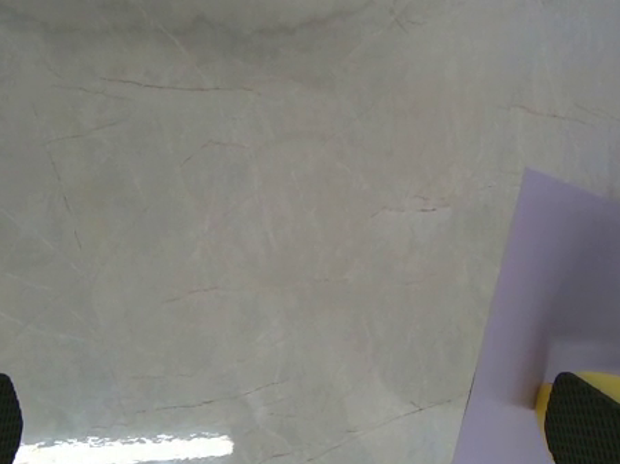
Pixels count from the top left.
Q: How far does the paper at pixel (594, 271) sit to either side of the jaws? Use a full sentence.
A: The TCP must translate sideways to align with the paper at pixel (594, 271), by 0.163 meters right.
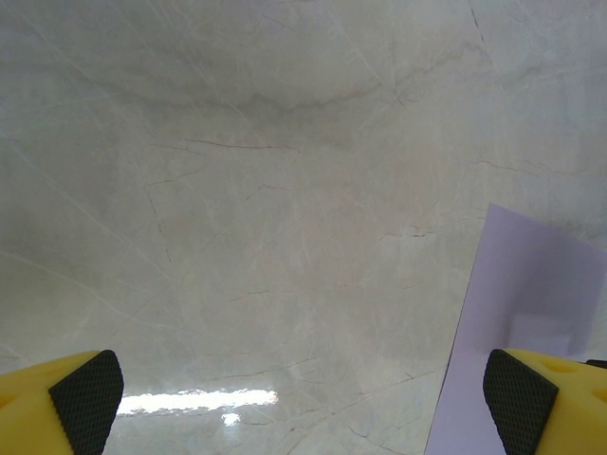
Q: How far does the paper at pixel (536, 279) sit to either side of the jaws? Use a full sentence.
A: The TCP must translate sideways to align with the paper at pixel (536, 279), by 0.170 meters right.
